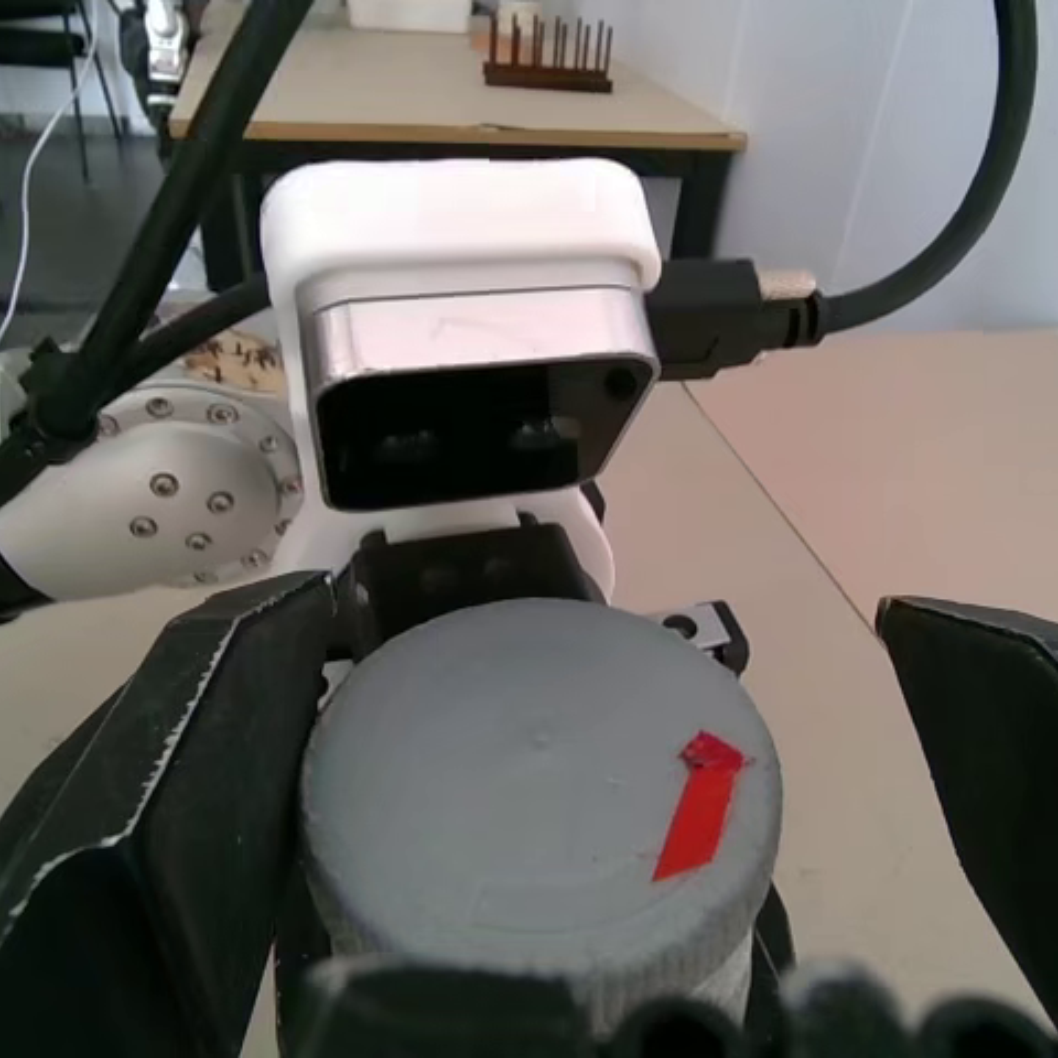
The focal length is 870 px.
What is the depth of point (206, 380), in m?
0.199
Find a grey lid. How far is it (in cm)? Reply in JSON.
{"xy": [494, 781], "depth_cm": 8.6}
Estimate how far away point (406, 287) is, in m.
0.100
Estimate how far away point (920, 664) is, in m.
0.093
